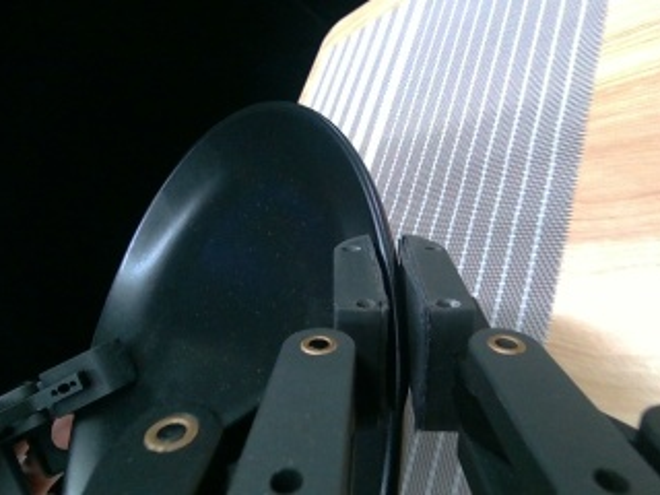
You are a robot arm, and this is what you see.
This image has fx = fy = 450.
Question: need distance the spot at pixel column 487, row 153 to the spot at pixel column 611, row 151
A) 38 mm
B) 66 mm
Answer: B)

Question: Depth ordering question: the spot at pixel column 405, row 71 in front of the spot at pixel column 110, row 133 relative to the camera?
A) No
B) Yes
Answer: B)

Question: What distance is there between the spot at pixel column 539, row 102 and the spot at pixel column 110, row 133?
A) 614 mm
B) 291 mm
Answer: A)

